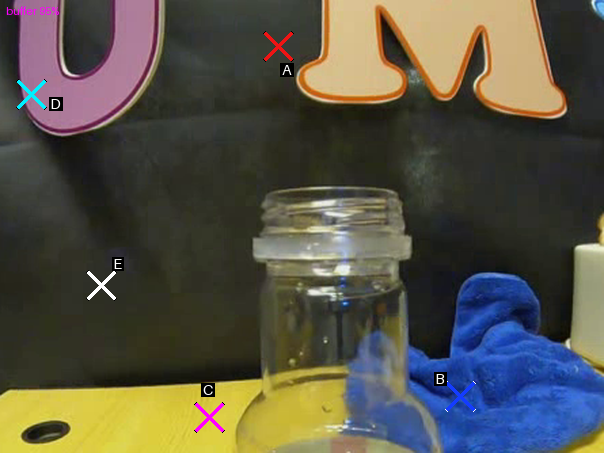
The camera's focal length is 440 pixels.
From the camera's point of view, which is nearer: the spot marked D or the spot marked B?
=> spot marked B
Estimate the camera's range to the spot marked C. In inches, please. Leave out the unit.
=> 13.4
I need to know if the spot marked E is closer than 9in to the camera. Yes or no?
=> no
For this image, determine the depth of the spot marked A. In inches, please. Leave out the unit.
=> 16.8
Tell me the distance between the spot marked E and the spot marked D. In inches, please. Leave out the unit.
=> 10.6
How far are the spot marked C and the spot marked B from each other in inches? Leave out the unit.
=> 8.5
